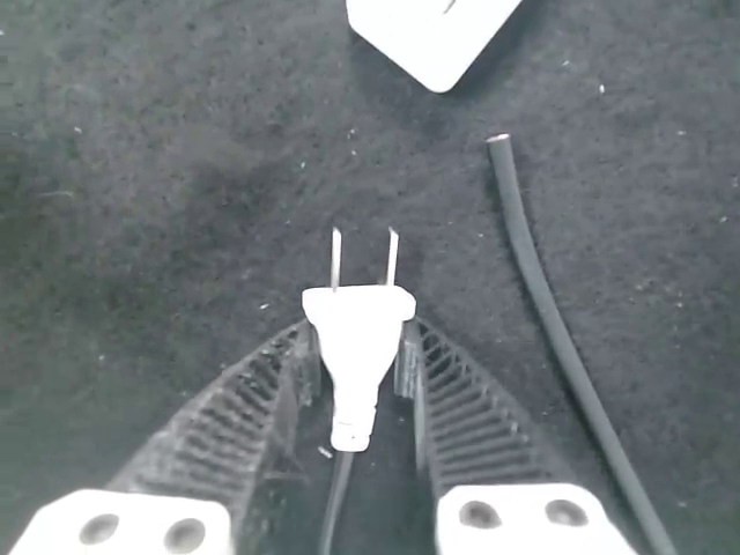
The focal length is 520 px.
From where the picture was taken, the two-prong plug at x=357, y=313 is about 11.9 cm away.
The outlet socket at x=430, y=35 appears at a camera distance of 10.9 cm.
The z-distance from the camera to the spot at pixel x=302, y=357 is 11.3 cm.
